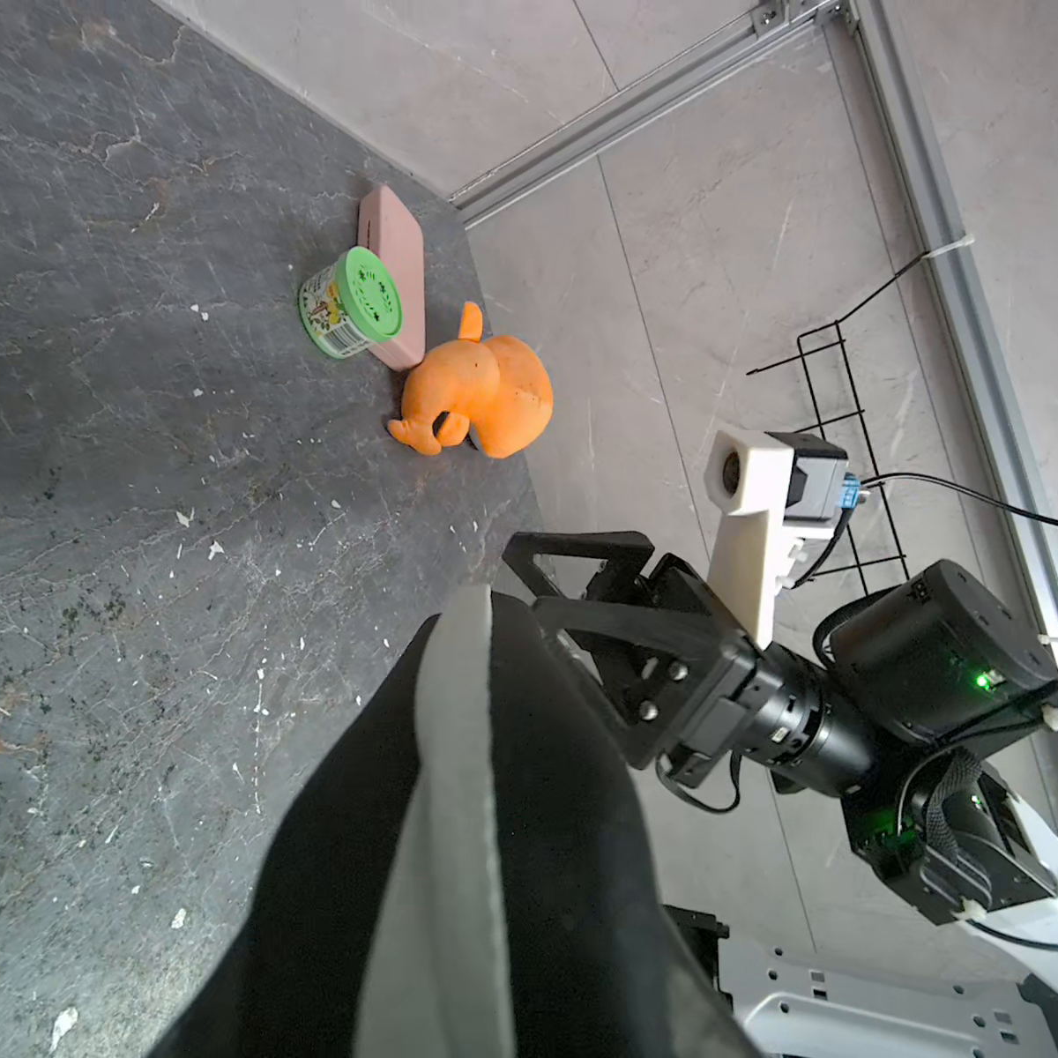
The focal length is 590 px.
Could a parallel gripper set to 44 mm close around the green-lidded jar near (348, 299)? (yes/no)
No.
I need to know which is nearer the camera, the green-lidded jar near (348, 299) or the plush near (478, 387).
The green-lidded jar.
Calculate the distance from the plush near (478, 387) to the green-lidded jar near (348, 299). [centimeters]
About 17 cm.
